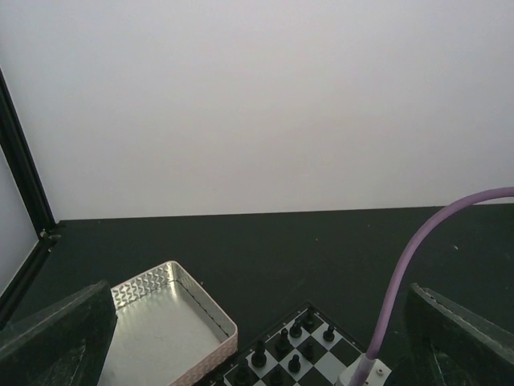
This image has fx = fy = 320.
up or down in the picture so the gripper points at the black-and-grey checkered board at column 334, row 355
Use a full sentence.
To aim directly at the black-and-grey checkered board, the end effector must shift, in its own camera frame, down.
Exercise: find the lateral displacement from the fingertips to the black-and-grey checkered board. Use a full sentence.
Compared with the fingertips, the black-and-grey checkered board sits off to the side by 9.6 cm right.
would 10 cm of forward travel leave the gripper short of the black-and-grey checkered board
yes
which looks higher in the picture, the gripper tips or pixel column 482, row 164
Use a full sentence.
In the picture, pixel column 482, row 164 appears higher than the gripper tips.
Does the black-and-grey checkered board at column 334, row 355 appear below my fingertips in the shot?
Yes.
